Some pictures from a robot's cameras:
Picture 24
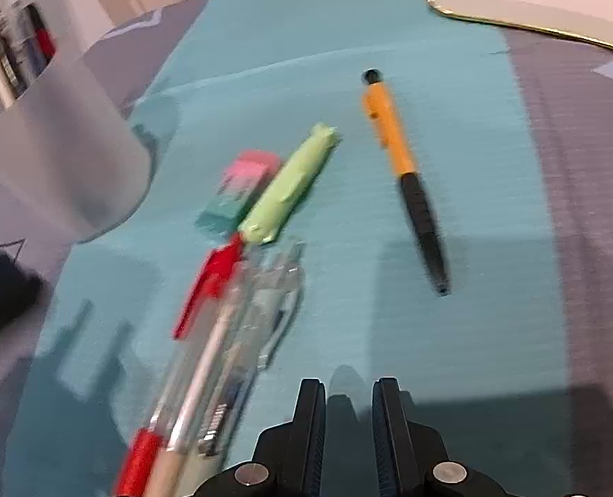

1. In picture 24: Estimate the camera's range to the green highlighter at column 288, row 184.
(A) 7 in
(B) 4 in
(A) 7 in
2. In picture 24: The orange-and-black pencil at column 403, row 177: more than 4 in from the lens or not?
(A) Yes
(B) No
(A) Yes
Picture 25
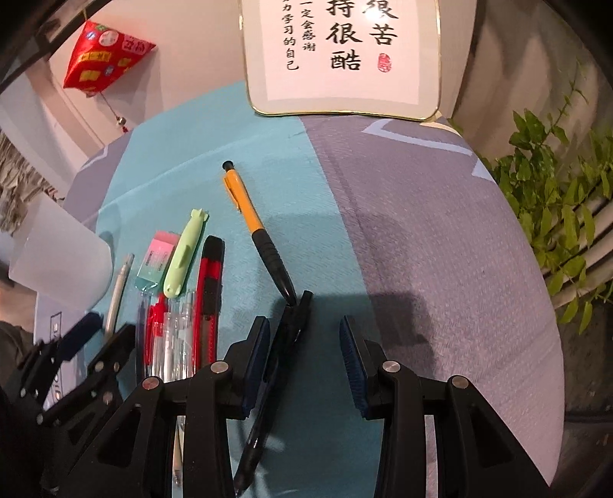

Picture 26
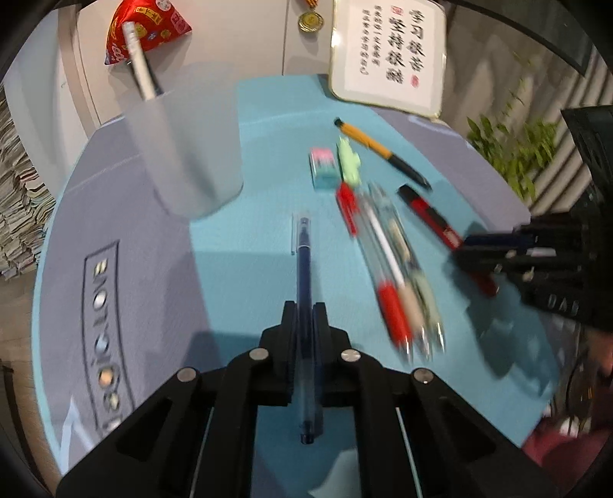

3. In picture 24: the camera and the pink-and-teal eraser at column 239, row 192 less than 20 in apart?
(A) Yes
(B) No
(A) Yes
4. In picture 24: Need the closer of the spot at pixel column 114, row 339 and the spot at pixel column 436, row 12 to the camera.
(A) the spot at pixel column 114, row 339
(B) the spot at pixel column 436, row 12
(A) the spot at pixel column 114, row 339
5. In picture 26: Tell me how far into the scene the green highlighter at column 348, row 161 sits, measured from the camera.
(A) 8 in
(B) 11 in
(A) 8 in
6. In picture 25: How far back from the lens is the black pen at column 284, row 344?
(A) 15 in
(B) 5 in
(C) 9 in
(B) 5 in
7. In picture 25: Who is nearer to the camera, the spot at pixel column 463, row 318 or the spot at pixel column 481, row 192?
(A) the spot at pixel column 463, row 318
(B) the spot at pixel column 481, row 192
(A) the spot at pixel column 463, row 318
